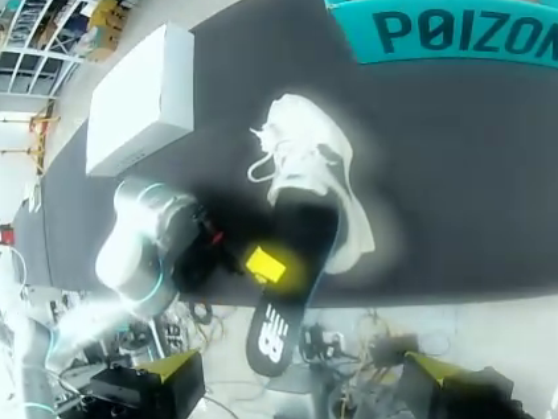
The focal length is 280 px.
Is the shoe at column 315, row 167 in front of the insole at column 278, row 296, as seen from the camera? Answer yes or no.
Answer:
No
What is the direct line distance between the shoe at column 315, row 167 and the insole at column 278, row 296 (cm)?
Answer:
Just about 18 centimeters.
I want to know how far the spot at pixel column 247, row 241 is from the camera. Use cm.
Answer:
Roughly 52 centimeters from the viewpoint.
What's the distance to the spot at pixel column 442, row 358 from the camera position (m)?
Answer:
0.87 meters or so.
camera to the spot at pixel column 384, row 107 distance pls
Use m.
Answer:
Close to 0.40 meters.
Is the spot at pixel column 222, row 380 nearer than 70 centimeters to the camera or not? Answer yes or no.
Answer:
No
